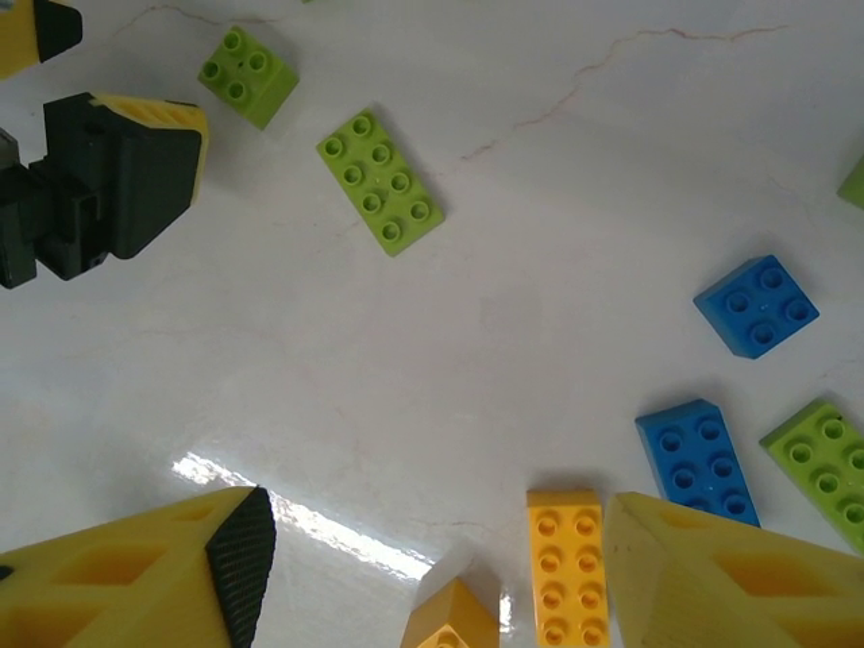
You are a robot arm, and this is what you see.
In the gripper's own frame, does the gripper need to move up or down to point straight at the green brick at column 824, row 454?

down

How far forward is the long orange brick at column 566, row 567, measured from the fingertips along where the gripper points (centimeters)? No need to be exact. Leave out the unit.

9

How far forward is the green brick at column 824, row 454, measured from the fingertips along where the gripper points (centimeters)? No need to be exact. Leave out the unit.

11

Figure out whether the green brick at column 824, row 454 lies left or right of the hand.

right

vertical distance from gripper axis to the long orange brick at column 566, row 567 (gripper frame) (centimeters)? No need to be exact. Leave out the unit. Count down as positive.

13

